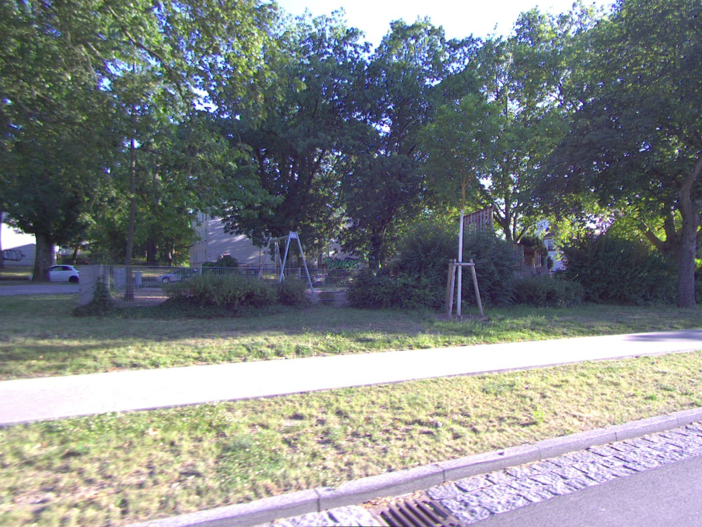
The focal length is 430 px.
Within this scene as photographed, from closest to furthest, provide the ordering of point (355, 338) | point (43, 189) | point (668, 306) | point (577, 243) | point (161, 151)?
point (355, 338) < point (161, 151) < point (668, 306) < point (577, 243) < point (43, 189)

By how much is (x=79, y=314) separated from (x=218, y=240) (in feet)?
167

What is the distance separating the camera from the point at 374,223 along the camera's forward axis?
29.2m

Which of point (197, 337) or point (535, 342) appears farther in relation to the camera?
point (535, 342)

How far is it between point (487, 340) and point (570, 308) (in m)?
5.61

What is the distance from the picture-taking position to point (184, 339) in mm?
6932

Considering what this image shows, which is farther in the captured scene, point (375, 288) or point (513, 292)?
point (513, 292)

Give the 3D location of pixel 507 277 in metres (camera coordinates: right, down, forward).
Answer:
(5.21, 0.44, 14.27)

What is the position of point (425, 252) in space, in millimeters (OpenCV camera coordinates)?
(2109, -287, 12091)

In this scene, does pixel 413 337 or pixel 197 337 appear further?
pixel 413 337

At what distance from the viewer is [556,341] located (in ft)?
25.6

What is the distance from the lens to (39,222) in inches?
968

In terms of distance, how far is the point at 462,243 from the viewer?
40.0ft

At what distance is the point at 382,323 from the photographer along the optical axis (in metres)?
8.80

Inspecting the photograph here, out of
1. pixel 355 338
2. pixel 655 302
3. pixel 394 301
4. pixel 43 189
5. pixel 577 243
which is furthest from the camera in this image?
pixel 43 189

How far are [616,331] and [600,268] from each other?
6.82 m

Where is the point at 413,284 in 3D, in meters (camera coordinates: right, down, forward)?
(1.68, 0.53, 11.46)

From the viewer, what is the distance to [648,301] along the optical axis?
1496cm

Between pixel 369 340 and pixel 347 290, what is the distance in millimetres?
4695

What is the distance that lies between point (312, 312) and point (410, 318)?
2.25m

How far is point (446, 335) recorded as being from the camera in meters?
8.21

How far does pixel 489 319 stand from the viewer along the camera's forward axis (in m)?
9.51

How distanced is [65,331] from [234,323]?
2668 millimetres
